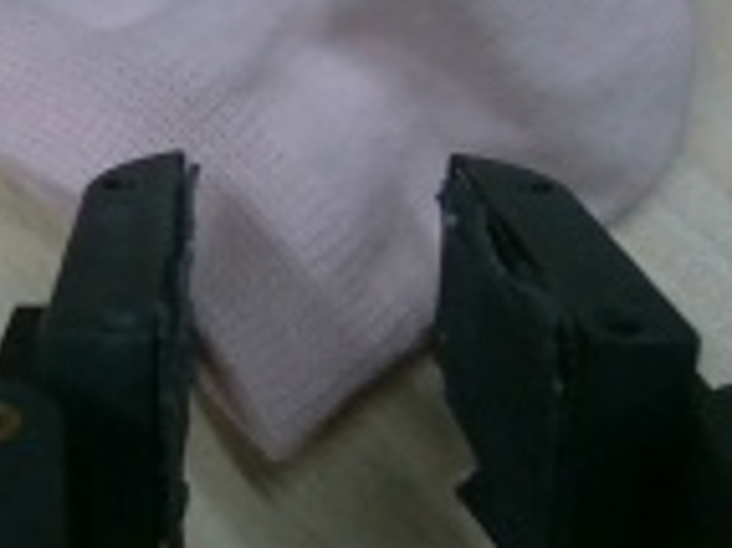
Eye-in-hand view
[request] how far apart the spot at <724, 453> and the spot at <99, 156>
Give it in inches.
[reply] 2.6
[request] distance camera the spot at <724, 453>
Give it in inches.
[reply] 2.7
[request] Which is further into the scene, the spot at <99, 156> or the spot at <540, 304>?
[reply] spot at <99, 156>
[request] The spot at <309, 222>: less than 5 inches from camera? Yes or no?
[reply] yes
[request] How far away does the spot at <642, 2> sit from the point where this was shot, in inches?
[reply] 4.4
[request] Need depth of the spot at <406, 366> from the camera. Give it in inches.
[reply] 4.4
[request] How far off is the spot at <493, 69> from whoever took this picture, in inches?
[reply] 4.1
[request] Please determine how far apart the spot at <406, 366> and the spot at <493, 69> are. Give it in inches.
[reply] 1.2
